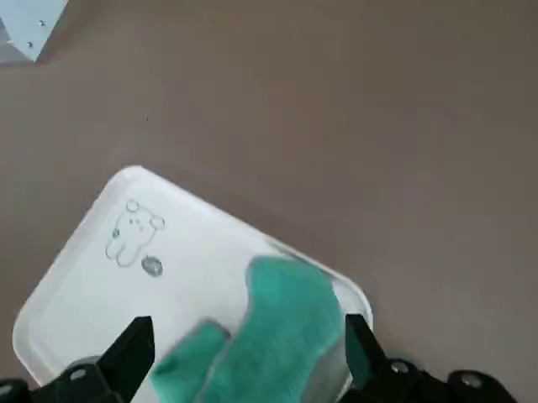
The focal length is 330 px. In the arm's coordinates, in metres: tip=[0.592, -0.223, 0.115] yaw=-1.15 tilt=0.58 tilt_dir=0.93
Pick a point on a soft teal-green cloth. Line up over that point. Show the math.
Soft teal-green cloth: pixel (294, 319)
Spot straight below the gripper: (294, 321)
Gap right in the picture ≈ -0.001 m
Gap up in the picture ≈ 0.001 m
Picture right, in the arm's axes = (cos(yaw), sin(yaw)) = (cos(-1.15), sin(-1.15)) = (0.408, -0.913)
Picture up, in the arm's axes = (-sin(yaw), cos(yaw)) = (0.913, 0.408)
Move = gap right · picture right + gap up · picture up = -0.001 · (0.408, -0.913) + 0.001 · (0.913, 0.408) = (0.001, 0.001) m
Goal = tip + move = (0.592, -0.223) + (0.001, 0.001) = (0.593, -0.222) m
Distance to move = √(0.001² + 0.001²) = 0.001 m
Lined up to begin with (within 0.02 m)? 0.001 < 0.02, so yes
